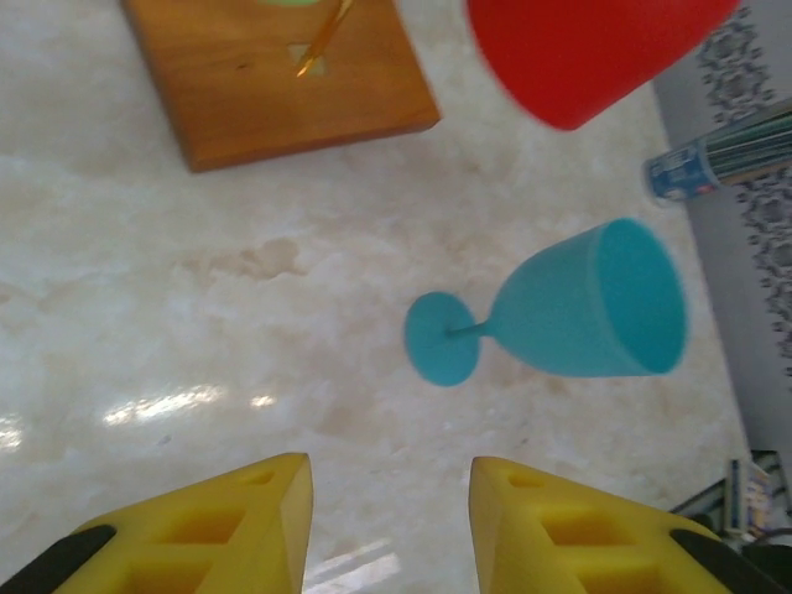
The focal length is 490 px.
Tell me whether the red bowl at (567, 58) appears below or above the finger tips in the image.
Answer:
In the image, the red bowl at (567, 58) is above the finger tips.
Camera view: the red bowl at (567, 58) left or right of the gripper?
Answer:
I'd say right.
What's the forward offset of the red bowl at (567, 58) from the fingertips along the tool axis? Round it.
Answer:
I'd say 13 cm.
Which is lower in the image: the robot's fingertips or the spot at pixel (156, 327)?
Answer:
The robot's fingertips are lower in the image.
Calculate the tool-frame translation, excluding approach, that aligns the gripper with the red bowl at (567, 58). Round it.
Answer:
Move the gripper 6 cm right and 7 cm up.
